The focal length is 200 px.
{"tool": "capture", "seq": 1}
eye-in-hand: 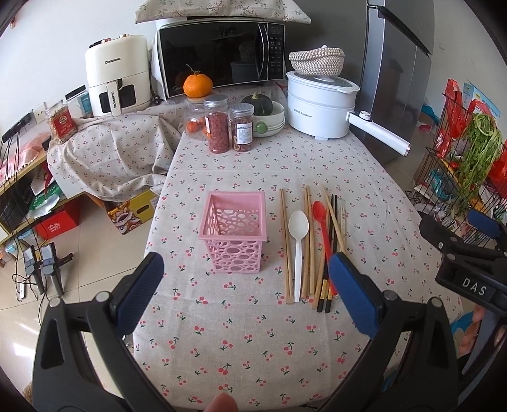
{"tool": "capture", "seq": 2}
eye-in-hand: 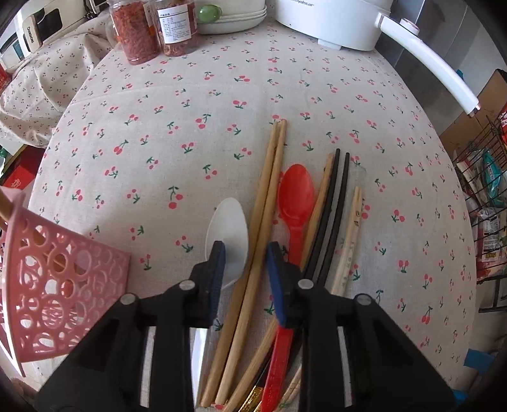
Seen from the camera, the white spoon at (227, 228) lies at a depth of 12.3 centimetres.
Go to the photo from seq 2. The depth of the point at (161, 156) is 14.9 centimetres.
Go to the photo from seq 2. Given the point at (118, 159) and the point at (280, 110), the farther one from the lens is the point at (280, 110).
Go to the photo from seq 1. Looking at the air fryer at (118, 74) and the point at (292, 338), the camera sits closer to the point at (292, 338).
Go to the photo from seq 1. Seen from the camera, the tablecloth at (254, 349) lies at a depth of 20.2 centimetres.
